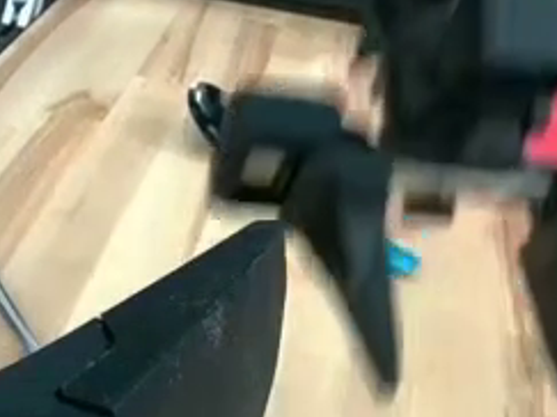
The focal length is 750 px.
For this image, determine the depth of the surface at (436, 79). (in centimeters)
26.8
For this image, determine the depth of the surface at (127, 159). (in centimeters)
49.7
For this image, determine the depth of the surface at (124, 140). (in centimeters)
51.1
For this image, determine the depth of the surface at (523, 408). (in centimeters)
37.1
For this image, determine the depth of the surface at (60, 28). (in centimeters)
61.2
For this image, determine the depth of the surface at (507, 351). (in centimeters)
39.8
